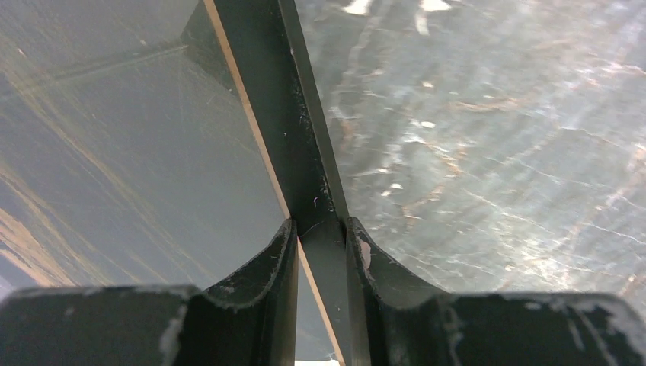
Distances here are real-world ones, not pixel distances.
Please determine how far apart the point at (510, 85) and the point at (481, 305) are. Roughly 10.9 cm
what is distance of the point at (199, 187) to the camera Roughly 16.9 cm
camera to the point at (481, 305) distance pls Roughly 3.3 cm
depth of the point at (452, 102) Roughly 12.3 cm
How far back from the lens is the point at (78, 29)? Roughly 13.3 cm
